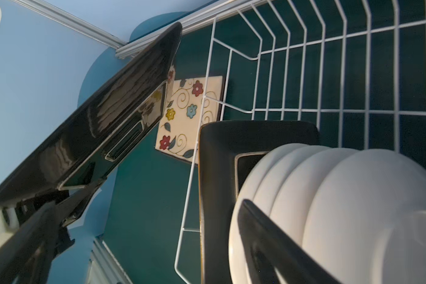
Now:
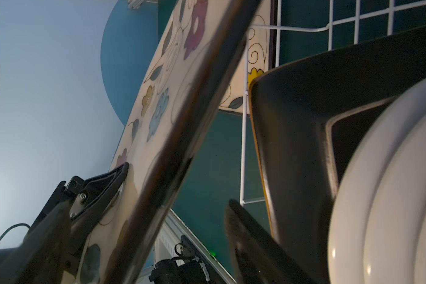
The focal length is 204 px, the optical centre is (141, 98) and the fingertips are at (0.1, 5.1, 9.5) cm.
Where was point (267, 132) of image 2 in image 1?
[206, 159]
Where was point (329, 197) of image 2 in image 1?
[232, 203]
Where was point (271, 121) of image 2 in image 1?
[208, 151]
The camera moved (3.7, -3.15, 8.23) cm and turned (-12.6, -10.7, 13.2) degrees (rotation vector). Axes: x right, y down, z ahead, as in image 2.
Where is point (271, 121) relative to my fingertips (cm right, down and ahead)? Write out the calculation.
Match in image 1: (208, 151)
Lens distortion: small, but non-square pixels can throw off triangulation
Depth by eye ~ 13.2 cm
Right of the camera = (x - centre x) * depth / focal length = (271 - 141) * 13.2 / 204 = 8.4 cm
Down from the camera = (y - centre y) * depth / focal length = (121 - 98) * 13.2 / 204 = 1.5 cm
From the fingertips = (right, down, depth) - fingertips = (8.4, 1.5, 13.2) - (0.1, 5.1, 9.5) = (8.3, -3.6, 3.7) cm
Between the fingers? no
